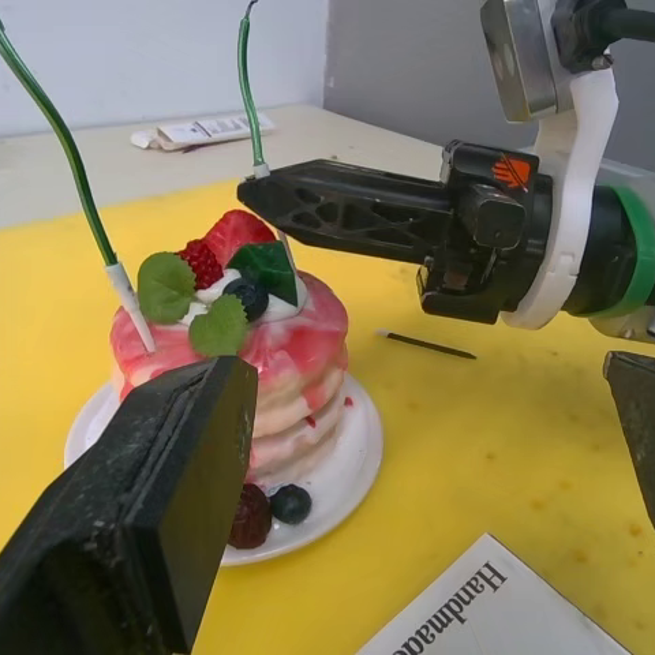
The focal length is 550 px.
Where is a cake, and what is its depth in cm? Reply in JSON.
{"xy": [204, 294], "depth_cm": 17.3}
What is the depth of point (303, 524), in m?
0.18
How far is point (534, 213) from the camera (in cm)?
17.0
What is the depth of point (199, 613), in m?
0.07
